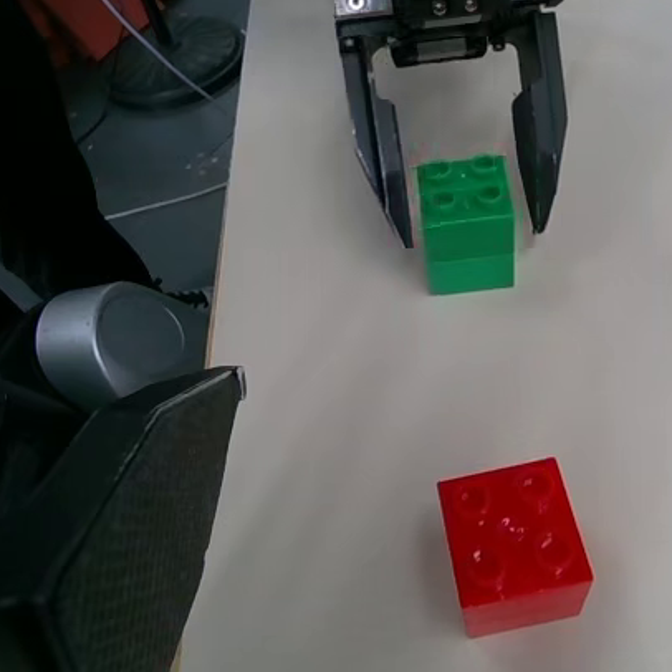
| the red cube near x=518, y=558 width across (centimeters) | 3.0 |
